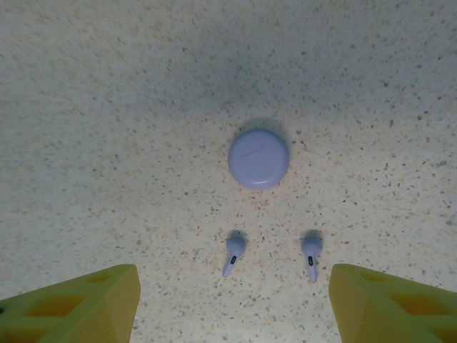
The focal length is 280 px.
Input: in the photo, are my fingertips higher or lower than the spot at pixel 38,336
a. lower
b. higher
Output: b. higher
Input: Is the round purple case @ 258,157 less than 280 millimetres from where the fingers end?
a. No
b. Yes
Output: b. Yes
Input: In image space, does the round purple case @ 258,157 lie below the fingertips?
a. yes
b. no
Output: b. no
